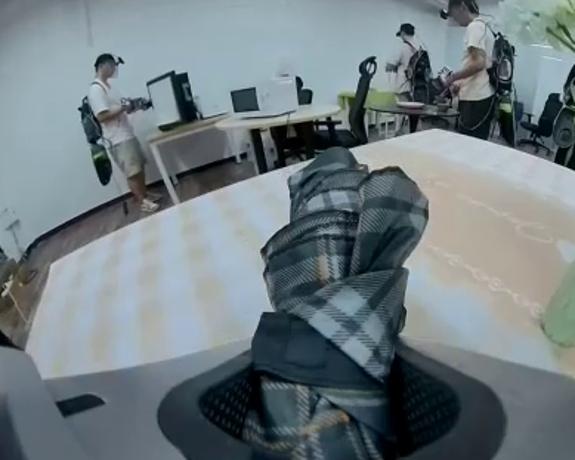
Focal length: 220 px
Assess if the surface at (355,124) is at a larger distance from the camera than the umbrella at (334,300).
Yes

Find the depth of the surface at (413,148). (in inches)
21.7 in

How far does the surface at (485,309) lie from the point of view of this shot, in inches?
6.4 in

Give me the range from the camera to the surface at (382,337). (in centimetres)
7.1 cm

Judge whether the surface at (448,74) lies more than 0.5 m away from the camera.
Yes

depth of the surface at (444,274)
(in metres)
0.208 m

